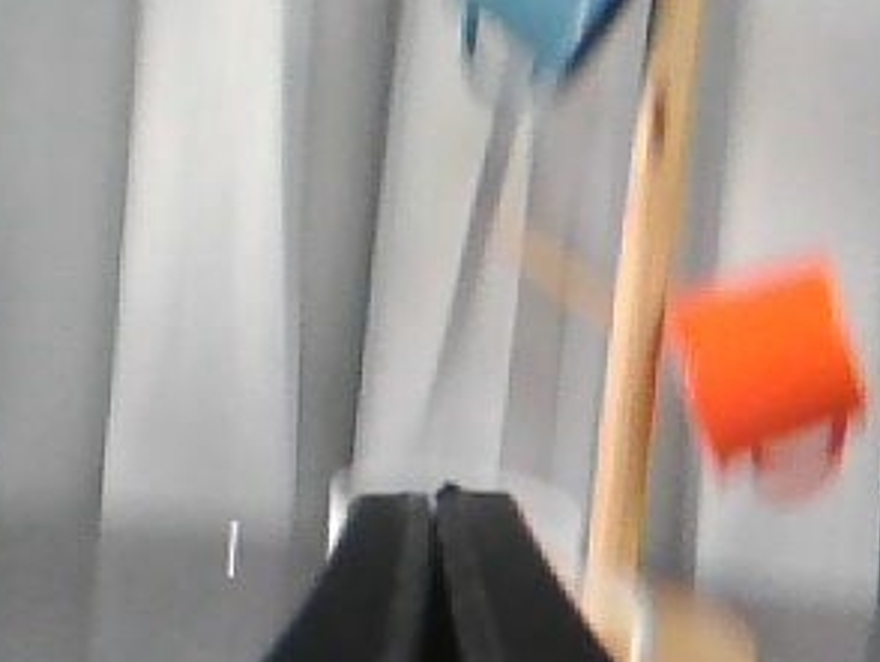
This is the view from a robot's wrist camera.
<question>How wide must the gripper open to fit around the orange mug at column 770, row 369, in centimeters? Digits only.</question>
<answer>6.8</answer>
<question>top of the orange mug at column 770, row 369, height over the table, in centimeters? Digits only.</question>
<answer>17.0</answer>
